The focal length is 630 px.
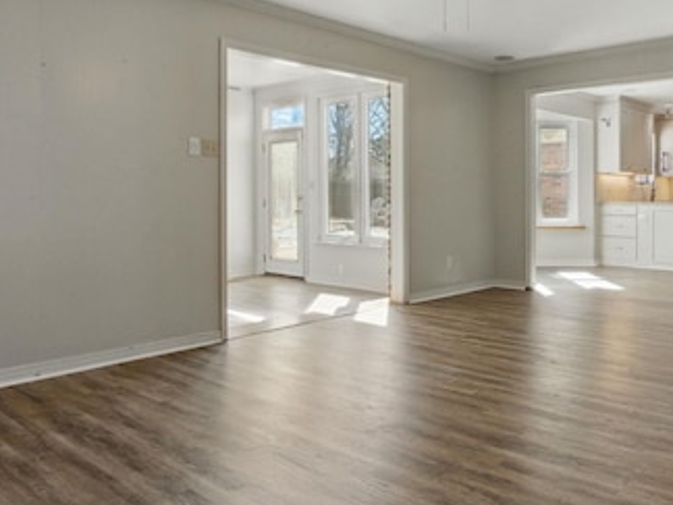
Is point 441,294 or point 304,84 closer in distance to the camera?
point 441,294

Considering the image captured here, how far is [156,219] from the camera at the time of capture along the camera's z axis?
4.56 metres

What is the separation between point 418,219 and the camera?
6.49 metres

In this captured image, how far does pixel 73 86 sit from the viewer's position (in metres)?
4.12

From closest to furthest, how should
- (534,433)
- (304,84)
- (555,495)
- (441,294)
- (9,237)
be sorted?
(555,495)
(534,433)
(9,237)
(441,294)
(304,84)

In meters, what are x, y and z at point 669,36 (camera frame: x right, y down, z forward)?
(3.17, -2.05, 5.56)

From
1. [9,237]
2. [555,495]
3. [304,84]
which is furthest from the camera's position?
[304,84]

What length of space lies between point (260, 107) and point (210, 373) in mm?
5460

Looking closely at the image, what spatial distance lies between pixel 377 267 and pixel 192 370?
3.44 meters

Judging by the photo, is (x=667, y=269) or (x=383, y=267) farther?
(x=667, y=269)

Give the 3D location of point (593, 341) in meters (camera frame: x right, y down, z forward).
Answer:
(1.93, 0.67, 4.61)

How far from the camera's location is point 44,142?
4026mm

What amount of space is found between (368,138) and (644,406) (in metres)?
4.83

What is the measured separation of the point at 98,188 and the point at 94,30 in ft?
3.32

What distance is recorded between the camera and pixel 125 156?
437 centimetres

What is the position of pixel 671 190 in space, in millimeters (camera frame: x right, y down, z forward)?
(6197, -1150, 10989)

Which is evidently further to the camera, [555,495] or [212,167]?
[212,167]

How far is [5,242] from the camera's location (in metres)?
3.92

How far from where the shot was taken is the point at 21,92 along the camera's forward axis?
391cm

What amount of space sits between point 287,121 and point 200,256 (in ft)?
13.6

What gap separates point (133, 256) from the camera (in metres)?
4.47

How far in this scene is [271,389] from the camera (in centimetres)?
376

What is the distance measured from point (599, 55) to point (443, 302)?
3.08 m
